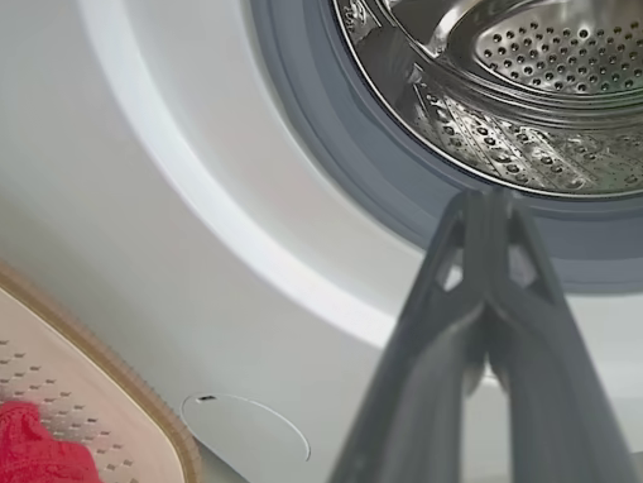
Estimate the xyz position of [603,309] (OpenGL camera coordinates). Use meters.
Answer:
(0.179, -0.047, -0.381)

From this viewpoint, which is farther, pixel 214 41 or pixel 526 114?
pixel 526 114

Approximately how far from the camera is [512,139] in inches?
27.08

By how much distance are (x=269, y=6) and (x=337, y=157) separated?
3.68 inches

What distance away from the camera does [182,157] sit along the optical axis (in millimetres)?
409

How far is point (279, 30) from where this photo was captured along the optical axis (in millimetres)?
337

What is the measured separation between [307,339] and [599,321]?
0.667 ft

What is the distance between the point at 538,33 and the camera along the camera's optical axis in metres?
0.655

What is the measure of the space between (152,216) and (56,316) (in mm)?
78

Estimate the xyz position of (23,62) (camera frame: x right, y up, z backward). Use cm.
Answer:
(-16.2, 10.1, -38.9)

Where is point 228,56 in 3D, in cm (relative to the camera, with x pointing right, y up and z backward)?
(-5.1, 10.2, -36.0)

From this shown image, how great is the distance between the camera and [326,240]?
1.400 feet

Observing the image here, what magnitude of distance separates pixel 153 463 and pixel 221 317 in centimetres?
10.3

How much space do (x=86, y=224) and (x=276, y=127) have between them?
16.1 cm

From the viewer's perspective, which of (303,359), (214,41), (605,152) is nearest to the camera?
(214,41)

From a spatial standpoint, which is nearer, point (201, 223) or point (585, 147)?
point (201, 223)

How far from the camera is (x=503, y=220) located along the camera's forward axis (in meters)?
0.092

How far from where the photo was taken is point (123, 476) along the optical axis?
1.617ft

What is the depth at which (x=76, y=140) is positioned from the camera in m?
0.417

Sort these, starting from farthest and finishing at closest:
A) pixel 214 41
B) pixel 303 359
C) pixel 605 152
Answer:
pixel 605 152 > pixel 303 359 > pixel 214 41

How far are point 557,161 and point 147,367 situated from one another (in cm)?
44.0

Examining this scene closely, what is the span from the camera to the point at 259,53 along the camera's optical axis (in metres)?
0.351

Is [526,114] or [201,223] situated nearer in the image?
[201,223]
